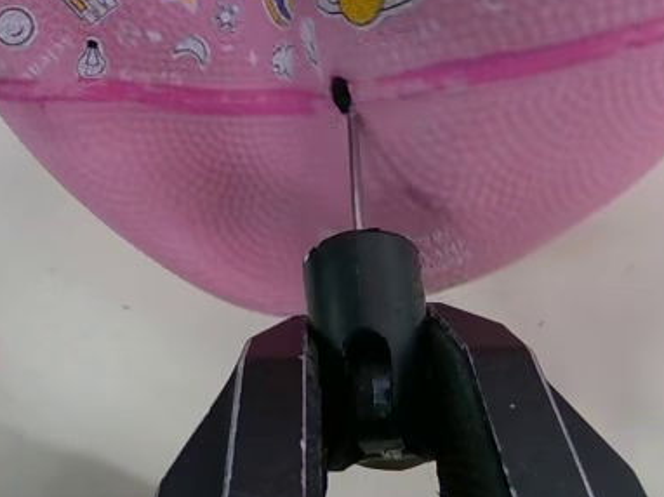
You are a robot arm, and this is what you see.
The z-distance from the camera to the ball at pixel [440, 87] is 11.0 centimetres.
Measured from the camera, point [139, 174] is 13.5 centimetres away.
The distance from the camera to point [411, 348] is 8.8 centimetres.
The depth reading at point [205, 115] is 12.9 centimetres.
